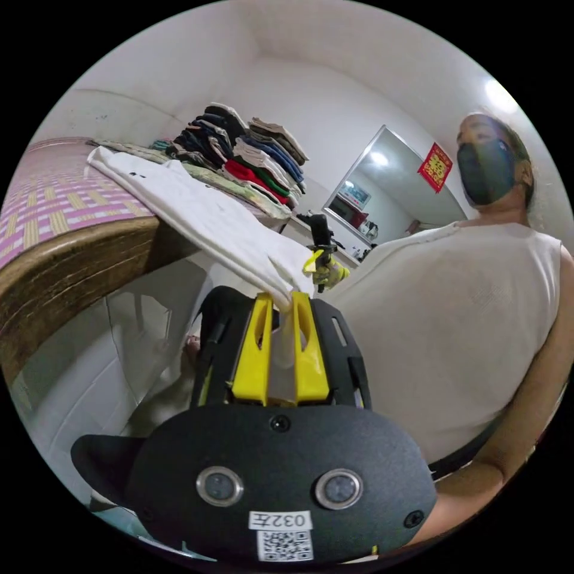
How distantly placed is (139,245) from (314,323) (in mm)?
186

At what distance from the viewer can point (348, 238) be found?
1623 millimetres

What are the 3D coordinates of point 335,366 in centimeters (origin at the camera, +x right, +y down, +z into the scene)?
(2.2, 3.3, 7.1)

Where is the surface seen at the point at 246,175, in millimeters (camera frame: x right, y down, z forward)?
(-184, -516, 624)

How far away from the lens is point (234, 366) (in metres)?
0.07

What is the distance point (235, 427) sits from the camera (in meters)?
0.04

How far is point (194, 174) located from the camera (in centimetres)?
54.7

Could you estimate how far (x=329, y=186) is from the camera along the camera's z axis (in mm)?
1471

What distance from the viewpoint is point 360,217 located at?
264.6cm

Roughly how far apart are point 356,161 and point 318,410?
2.05 meters

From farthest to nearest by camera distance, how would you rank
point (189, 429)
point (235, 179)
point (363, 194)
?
point (363, 194) > point (235, 179) > point (189, 429)

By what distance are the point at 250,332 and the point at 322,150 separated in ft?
6.40

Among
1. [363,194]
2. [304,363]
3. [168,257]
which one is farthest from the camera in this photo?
[363,194]

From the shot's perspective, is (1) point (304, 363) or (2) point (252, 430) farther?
(1) point (304, 363)

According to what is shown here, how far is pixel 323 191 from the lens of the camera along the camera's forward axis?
4.882 ft

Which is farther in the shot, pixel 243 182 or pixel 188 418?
pixel 243 182

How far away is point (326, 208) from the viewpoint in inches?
61.73

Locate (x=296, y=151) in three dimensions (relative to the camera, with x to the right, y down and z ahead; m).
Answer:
(0.042, -0.702, 0.663)

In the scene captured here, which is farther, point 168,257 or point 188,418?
point 168,257

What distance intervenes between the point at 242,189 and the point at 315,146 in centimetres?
135.5

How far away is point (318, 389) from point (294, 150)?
94.4 centimetres

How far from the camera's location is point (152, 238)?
0.14 meters

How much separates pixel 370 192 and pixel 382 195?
248 mm
